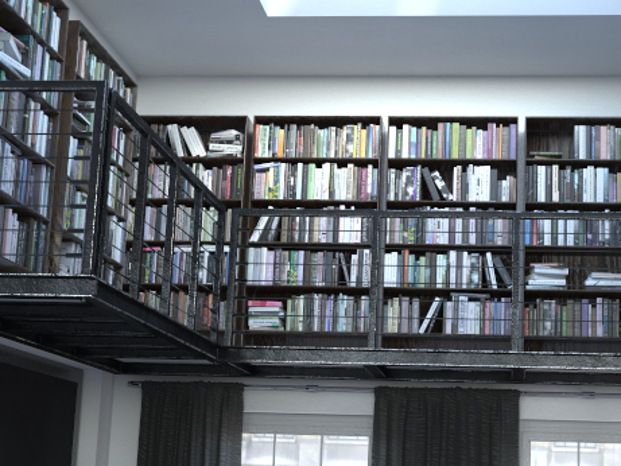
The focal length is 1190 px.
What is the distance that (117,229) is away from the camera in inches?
287

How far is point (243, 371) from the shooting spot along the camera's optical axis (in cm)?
764

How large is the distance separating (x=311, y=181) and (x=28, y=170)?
2349mm

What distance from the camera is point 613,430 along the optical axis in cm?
761

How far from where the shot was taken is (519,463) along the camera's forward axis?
7488 millimetres

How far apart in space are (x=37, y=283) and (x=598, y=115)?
439 cm

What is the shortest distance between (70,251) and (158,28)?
5.87ft

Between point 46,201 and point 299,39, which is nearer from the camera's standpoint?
point 46,201

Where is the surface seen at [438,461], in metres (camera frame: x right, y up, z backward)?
(0.82, -1.46, -7.53)

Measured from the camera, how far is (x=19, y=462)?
684cm

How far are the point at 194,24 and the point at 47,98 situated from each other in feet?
5.24

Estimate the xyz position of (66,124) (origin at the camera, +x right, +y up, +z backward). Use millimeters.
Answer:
(-1284, 571, -6462)

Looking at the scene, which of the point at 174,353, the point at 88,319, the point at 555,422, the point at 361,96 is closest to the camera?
the point at 88,319

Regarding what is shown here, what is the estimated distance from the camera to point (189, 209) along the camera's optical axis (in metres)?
7.99

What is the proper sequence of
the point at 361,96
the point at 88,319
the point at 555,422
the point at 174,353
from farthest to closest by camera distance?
the point at 361,96 → the point at 555,422 → the point at 174,353 → the point at 88,319

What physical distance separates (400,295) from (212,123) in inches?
70.4

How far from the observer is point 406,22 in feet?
24.0

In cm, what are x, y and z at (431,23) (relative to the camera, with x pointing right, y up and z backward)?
(74, 128, -730)

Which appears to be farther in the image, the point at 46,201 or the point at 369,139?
the point at 369,139

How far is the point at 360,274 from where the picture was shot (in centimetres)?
771

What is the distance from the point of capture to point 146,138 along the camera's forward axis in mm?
5686

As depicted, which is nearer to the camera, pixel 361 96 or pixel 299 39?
pixel 299 39

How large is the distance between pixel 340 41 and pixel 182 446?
2813mm
